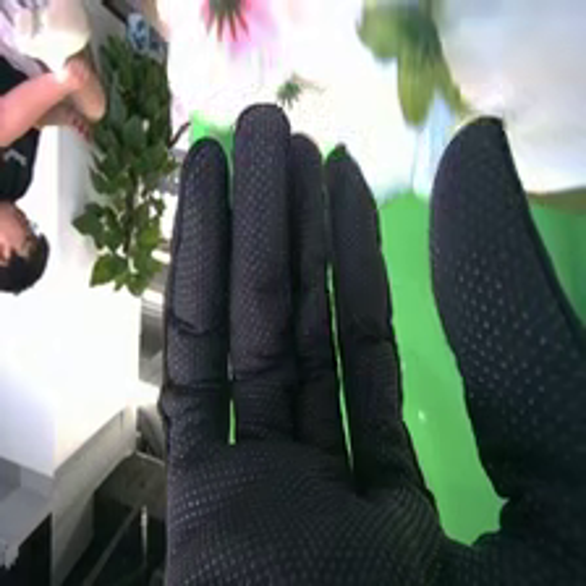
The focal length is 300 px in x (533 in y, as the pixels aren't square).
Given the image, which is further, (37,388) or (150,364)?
(150,364)

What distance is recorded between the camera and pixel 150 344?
380.4 centimetres

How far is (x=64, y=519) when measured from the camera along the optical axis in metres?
2.616

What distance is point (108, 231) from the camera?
99.25 inches

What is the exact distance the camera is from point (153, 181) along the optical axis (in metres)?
2.574

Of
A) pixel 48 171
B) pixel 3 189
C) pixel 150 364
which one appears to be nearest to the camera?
pixel 3 189

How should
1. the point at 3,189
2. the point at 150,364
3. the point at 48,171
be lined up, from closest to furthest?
the point at 3,189, the point at 48,171, the point at 150,364

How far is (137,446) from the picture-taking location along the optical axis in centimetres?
353.9

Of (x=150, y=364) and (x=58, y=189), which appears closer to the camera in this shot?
(x=58, y=189)

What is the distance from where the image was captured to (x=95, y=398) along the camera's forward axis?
2864 mm

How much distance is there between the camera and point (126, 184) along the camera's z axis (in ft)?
8.255

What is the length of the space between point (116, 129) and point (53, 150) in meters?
0.443

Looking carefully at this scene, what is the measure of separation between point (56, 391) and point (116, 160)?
1184 mm

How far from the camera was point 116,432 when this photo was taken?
10.489 feet

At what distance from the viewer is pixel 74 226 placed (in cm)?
241.3

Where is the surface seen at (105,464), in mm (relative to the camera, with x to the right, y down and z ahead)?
(-1992, 1022, 3072)

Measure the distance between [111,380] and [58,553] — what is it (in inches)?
36.42

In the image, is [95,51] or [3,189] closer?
[3,189]

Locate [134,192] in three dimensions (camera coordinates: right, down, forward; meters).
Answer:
(-1.428, -0.493, 2.603)

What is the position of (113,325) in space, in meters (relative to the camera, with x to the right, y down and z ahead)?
(-1.873, 0.200, 3.019)

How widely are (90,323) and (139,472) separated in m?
1.065

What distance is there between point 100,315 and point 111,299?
14.8cm

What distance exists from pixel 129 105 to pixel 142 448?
2.281 m
